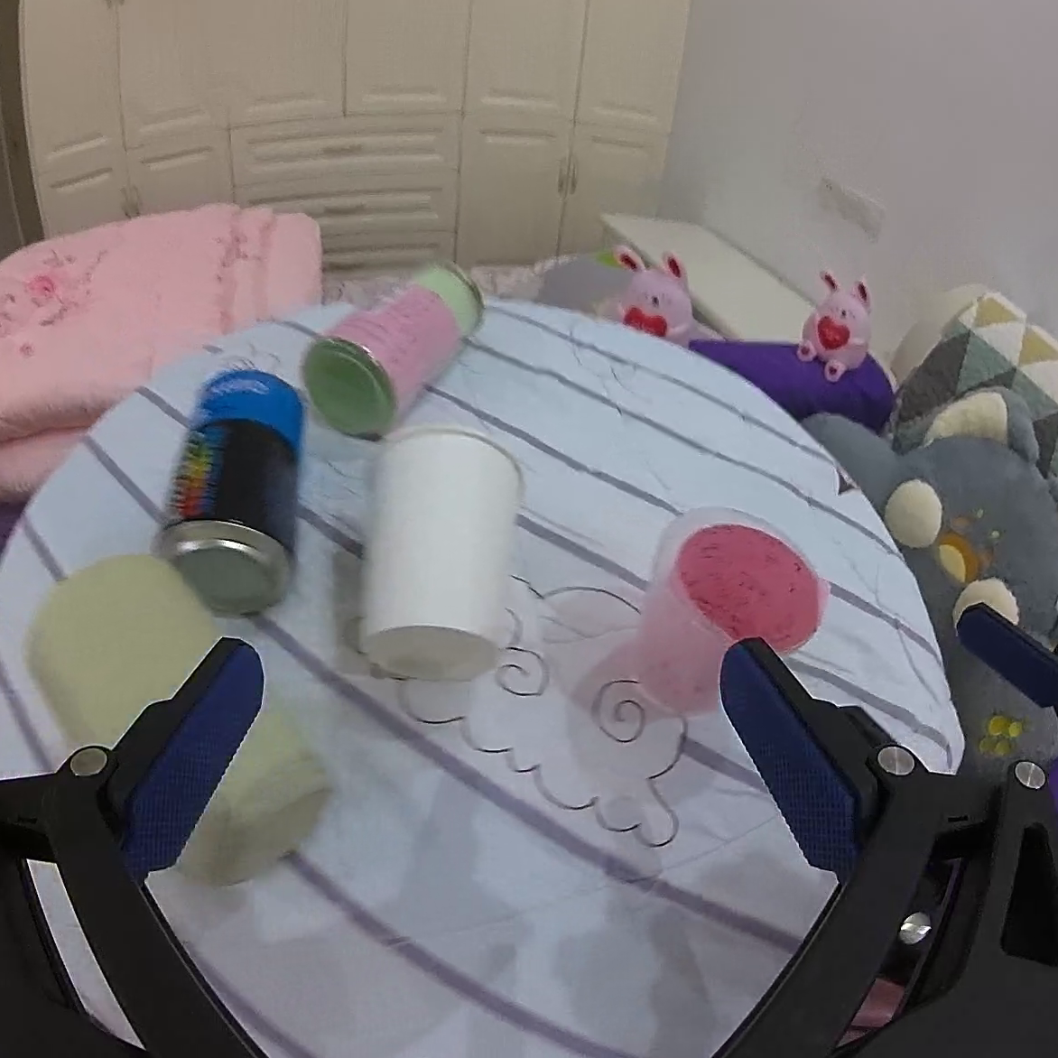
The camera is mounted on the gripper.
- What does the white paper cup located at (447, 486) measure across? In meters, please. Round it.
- 0.06 meters.
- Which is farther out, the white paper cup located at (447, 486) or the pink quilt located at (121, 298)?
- The pink quilt.
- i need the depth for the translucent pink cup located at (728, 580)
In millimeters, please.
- 205 millimeters.
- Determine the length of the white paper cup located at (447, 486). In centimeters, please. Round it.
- 10 centimeters.
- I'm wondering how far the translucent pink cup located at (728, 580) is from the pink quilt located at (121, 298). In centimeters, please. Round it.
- 104 centimeters.
